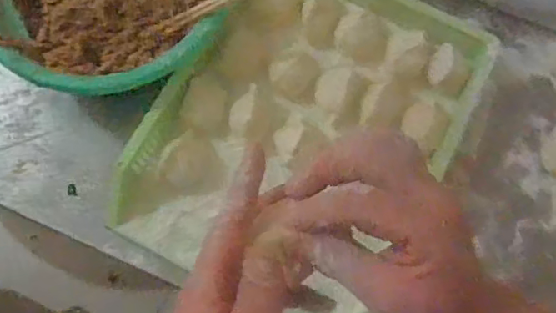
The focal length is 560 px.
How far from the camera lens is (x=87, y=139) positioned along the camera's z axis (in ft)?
1.902

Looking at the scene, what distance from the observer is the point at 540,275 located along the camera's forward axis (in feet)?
1.756

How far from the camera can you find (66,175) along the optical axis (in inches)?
22.52

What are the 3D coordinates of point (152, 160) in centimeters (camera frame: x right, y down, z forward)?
(-12.2, 0.4, 54.8)

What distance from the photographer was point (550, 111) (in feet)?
1.964

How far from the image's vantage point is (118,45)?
0.566 metres

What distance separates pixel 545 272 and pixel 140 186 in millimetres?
400

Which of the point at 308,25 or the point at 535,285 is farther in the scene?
the point at 308,25

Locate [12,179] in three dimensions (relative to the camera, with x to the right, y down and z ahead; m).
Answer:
(-0.264, 0.022, 0.566)

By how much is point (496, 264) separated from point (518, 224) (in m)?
0.048

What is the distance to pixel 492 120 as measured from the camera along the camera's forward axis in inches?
22.12

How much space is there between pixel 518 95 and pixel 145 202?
15.71 inches

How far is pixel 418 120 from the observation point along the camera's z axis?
0.541m

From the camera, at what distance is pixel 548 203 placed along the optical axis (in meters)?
0.556

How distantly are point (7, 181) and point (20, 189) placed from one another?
0.015m

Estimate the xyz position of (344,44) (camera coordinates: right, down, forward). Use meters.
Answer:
(0.068, -0.114, 0.567)

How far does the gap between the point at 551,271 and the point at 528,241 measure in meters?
0.034

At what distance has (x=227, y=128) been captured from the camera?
556 millimetres

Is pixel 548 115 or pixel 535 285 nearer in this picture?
pixel 535 285

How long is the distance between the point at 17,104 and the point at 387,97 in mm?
380
